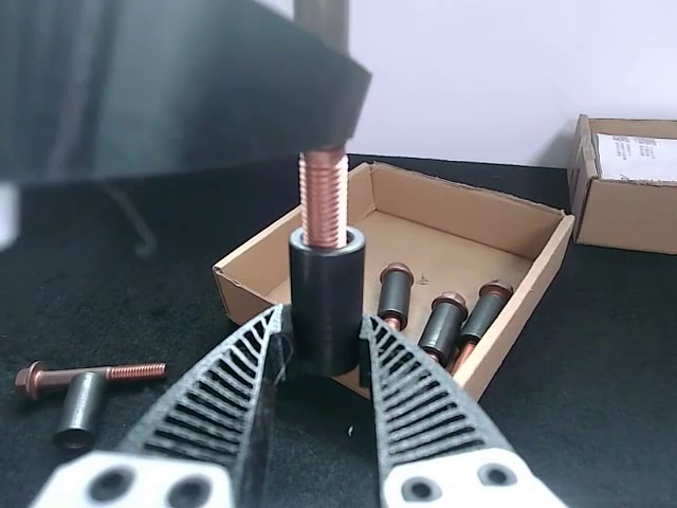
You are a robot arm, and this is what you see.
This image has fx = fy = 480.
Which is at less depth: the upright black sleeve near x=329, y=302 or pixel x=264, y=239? The upright black sleeve near x=329, y=302.
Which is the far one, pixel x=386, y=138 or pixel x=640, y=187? Pixel x=386, y=138.
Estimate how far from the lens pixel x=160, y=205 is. 16.7 inches.
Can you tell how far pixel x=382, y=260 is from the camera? 13.1 inches.
